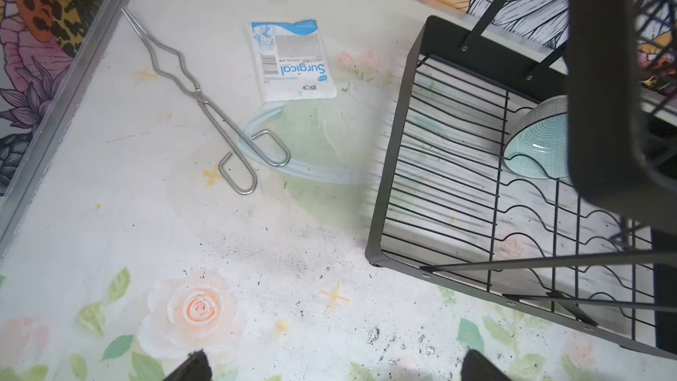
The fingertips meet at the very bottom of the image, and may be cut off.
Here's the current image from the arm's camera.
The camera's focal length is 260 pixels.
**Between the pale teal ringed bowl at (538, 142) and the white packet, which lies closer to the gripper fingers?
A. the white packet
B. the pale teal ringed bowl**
A.

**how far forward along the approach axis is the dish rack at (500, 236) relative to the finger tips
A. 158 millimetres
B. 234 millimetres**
B.

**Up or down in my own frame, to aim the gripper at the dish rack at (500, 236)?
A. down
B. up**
A.

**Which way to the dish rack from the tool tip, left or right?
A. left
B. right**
B.

